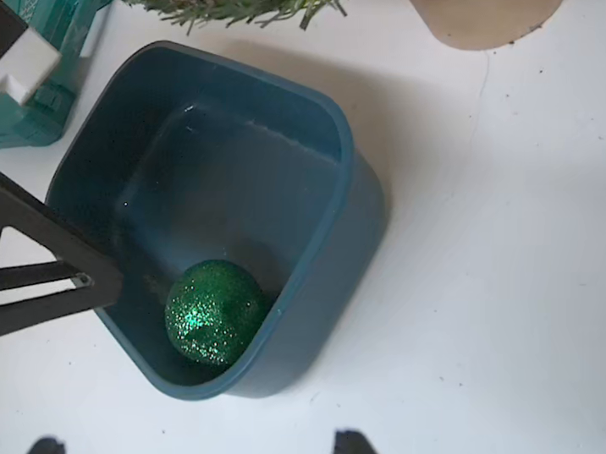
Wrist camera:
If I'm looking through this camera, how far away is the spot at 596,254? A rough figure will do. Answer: about 0.28 meters
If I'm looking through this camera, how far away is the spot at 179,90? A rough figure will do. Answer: about 0.44 meters
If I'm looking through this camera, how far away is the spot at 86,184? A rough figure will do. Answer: about 0.45 meters
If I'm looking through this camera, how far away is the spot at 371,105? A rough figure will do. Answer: about 0.36 meters
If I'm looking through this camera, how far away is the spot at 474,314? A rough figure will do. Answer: about 0.29 meters
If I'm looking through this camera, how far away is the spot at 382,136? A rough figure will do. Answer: about 0.35 meters
